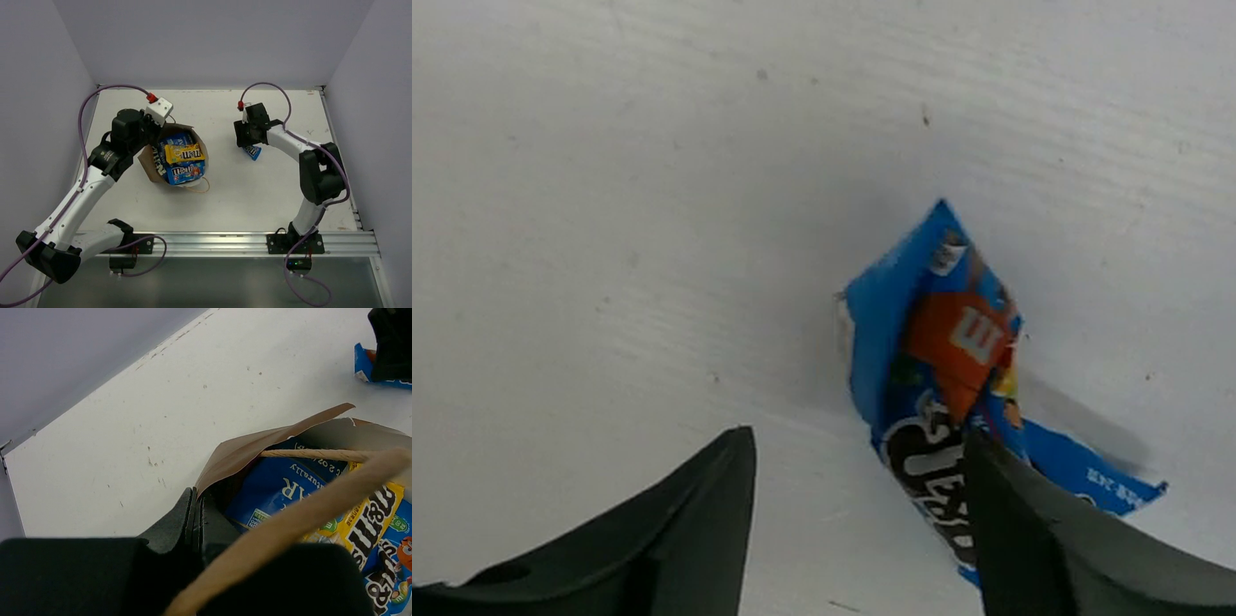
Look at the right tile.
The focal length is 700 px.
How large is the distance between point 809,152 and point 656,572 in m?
0.132

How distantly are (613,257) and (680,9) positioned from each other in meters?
0.068

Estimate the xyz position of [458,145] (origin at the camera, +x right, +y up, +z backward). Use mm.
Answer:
(-101, 45, -200)

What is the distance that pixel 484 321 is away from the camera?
20.9 centimetres

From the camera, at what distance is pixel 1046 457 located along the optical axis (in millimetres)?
166

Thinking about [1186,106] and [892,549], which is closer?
[1186,106]

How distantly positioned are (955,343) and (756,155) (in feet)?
0.254

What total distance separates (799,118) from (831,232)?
3.1 centimetres

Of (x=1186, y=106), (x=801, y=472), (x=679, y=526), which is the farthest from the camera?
(x=801, y=472)

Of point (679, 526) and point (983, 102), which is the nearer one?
point (679, 526)

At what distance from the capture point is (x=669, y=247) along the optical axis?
198 mm

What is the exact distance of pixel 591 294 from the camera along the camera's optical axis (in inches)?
8.01

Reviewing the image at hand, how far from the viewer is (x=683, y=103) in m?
0.190

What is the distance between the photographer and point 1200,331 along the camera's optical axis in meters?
0.183

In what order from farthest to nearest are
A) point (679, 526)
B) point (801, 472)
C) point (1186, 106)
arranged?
point (801, 472) > point (1186, 106) > point (679, 526)

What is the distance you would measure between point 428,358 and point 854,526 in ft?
0.452

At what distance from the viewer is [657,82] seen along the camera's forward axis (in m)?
0.189

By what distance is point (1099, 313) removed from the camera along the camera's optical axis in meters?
0.185

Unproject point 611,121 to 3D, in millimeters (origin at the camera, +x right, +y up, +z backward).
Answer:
(-57, 50, -193)

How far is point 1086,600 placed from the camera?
0.064 metres

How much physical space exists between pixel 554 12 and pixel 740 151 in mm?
60

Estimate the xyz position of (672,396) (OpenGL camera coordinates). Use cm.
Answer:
(-4.5, -2.6, -20.6)

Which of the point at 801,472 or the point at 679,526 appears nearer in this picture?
the point at 679,526
